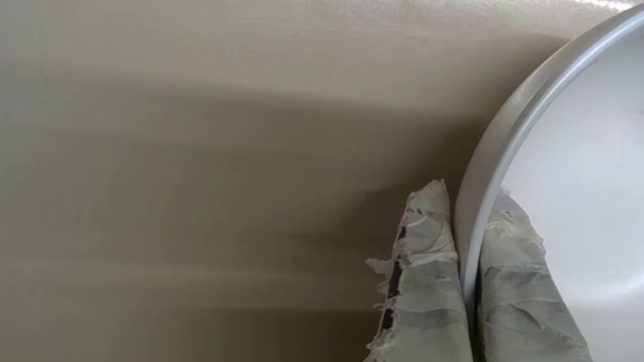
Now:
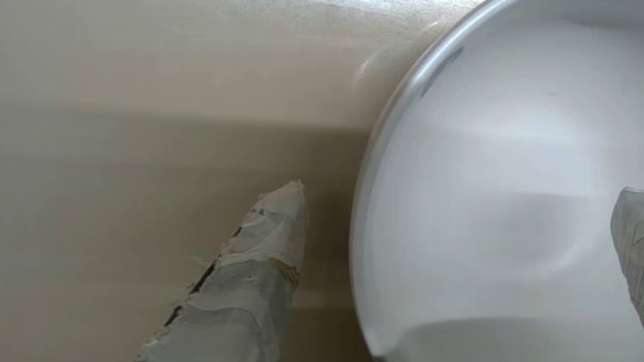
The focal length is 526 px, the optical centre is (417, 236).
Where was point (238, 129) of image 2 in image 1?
[306, 118]
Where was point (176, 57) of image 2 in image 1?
[248, 39]
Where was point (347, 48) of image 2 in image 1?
[424, 38]
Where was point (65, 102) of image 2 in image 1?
[129, 83]
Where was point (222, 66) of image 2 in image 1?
[295, 50]
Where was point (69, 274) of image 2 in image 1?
[123, 264]
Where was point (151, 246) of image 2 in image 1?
[209, 237]
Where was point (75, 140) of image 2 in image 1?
[137, 124]
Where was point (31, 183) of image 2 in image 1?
[89, 167]
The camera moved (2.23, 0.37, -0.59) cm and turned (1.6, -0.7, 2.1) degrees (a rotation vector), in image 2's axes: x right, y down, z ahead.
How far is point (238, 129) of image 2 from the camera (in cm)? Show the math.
Match in image 1: (306, 118)
Lens distortion: small
With the camera's turn undone = (306, 118) rotated by (-1.6, 0.7, -2.1) degrees = (309, 138)
Disparity in x = 309 − 238 = 71 px
Pixels from centre = 309 − 417 = -108 px
Depth = (focal length × move right − pixels from centre × move ahead) ÷ disparity = (526 × 2.23 − (-108) × (-0.59)) ÷ 71 = (1172.98 − 63.72) ÷ 71 = 1109.26 ÷ 71 = 15.6 cm
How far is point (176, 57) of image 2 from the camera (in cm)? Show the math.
Match in image 1: (248, 39)
Lens distortion: small
With the camera's turn undone = (248, 39) rotated by (-1.6, 0.7, -2.1) degrees = (250, 62)
Disparity in x = 250 − 176 = 74 px
Pixels from centre = 250 − 417 = -167 px
Depth = (focal length × move right − pixels from centre × move ahead) ÷ disparity = (526 × 2.23 − (-167) × (-0.59)) ÷ 74 = (1172.98 − 98.53) ÷ 74 = 1074.45 ÷ 74 = 14.5 cm
